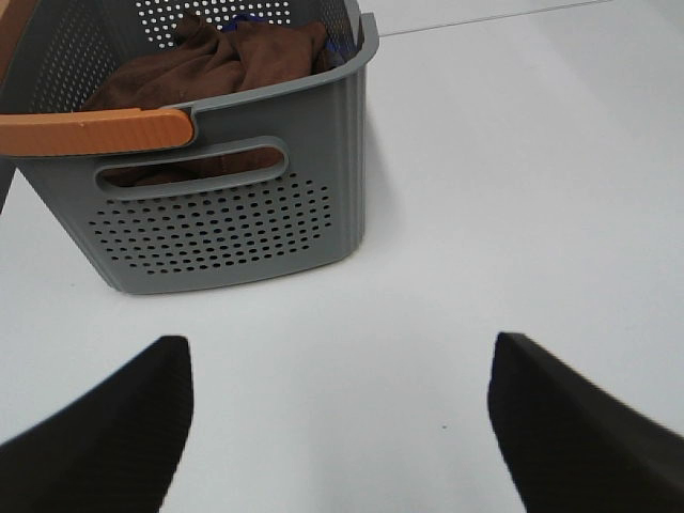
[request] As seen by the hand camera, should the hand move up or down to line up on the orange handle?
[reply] up
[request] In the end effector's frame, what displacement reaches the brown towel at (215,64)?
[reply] 110 mm to the left, 44 mm up and 417 mm forward
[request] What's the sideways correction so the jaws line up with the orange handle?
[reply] 135 mm to the left
